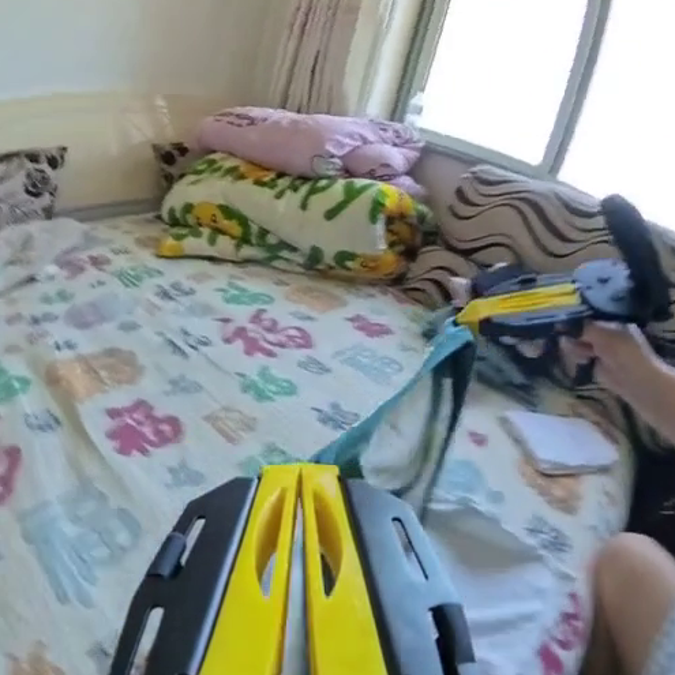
- Is pixel [447, 300] farther from the camera than pixel [177, 341]? True or false?
- true
- Less than 10 feet between the lens and pixel [375, 266]? True or false?
- true
- How far is pixel [109, 640] from where the picture was taken?
- 1 foot
